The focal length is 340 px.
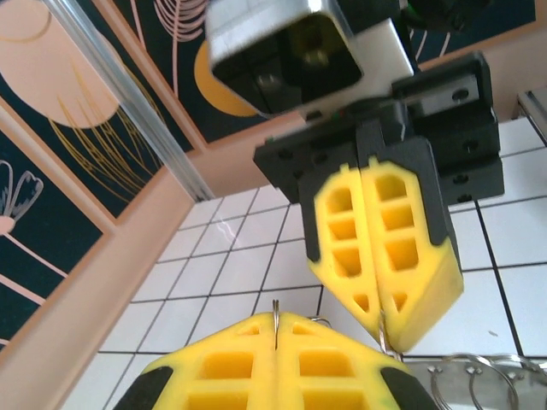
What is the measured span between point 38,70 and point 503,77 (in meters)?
0.83

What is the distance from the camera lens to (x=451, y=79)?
130mm

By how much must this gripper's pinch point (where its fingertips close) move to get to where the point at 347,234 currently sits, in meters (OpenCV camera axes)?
(0.027, -0.024, 0.035)

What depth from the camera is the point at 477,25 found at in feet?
1.75

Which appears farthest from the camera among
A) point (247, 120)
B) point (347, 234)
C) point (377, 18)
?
point (247, 120)

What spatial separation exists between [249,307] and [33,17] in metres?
0.68

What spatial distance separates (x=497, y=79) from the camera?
1.879 feet

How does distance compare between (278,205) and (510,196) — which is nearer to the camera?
(510,196)

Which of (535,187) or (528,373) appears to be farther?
(535,187)

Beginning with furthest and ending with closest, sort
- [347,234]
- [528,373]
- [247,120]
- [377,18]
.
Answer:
[247,120] → [528,373] → [347,234] → [377,18]

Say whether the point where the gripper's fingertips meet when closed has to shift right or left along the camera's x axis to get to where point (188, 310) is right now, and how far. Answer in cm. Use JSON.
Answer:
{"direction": "left", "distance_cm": 13.7}

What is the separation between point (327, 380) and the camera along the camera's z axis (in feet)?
0.20

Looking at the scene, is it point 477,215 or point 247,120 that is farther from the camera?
point 247,120

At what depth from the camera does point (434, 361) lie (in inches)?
12.40

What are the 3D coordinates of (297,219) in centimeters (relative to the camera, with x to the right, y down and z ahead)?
(4.4, 2.2, 59.9)

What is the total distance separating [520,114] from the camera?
0.56m

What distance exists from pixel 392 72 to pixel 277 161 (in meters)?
0.06

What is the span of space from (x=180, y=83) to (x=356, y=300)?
0.73m

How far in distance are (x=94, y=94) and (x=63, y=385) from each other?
22.15 inches

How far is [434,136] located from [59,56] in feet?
2.52

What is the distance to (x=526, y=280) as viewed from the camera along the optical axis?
333 mm

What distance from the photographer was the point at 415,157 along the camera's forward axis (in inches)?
4.69

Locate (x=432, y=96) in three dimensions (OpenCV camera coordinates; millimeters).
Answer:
(64, -44, 134)

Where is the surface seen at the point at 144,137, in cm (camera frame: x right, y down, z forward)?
(-31.0, -16.9, 81.6)

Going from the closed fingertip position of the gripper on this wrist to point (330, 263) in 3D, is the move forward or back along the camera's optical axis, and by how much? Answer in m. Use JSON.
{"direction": "forward", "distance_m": 0.030}

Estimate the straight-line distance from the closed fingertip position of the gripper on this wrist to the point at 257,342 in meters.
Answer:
0.02

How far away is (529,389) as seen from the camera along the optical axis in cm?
26.3
